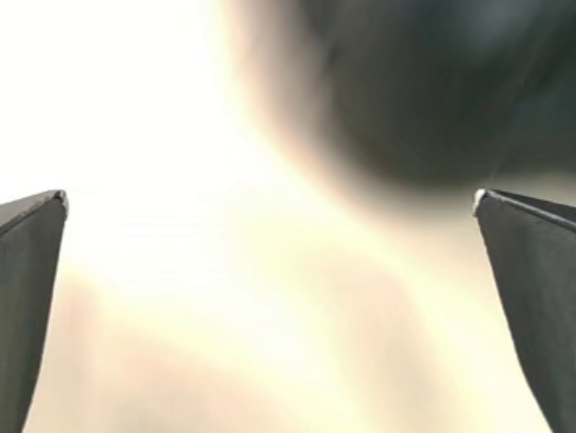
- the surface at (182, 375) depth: 12.9 centimetres
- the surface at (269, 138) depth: 16.9 centimetres
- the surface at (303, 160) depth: 16.5 centimetres
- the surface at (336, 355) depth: 13.7 centimetres
